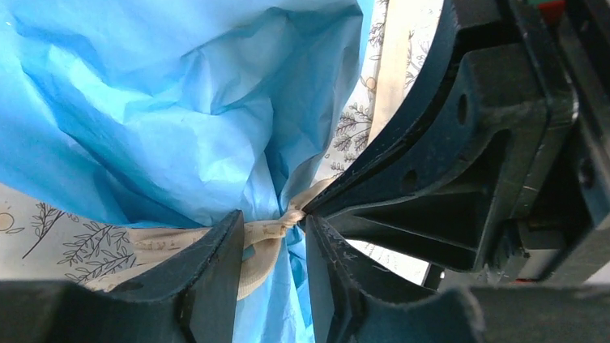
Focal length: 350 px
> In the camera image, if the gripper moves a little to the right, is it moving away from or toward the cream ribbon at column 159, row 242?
away from
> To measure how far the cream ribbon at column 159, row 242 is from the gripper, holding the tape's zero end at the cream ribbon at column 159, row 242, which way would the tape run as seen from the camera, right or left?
right
